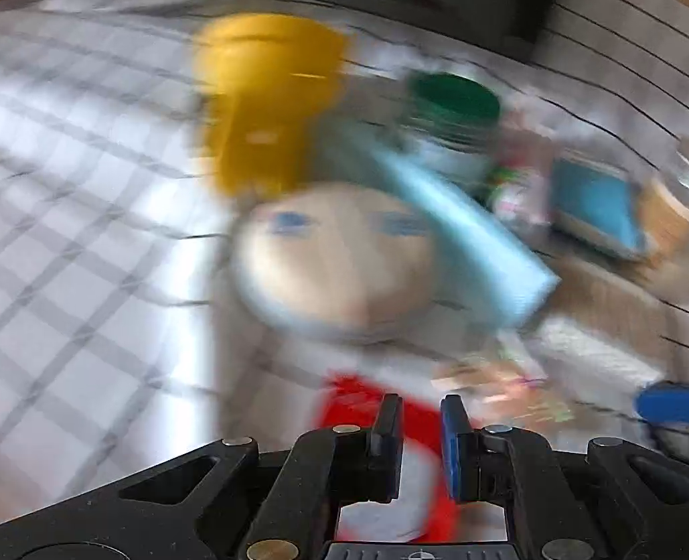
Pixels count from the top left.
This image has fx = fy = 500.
**Question:** I'm wondering how far the light blue pack at (472,239) is from the red soft packet at (351,406).
**Answer:** 0.111 metres

**Question:** Is the green-lidded jar at (455,112) less than 0.1 metres from the camera? True or false?
**Answer:** false

**Question:** What distance is there between the green-lidded jar at (455,112) and the yellow cup at (264,105)?
**Answer:** 0.106 metres

**Question:** quick q: the spot at (377,299) farther from cam than the light blue pack at (472,239)? True or false?
**Answer:** false

**Question:** What distance is there between the spot at (342,389) and the blue box at (596,205)?
**Answer:** 0.213 metres

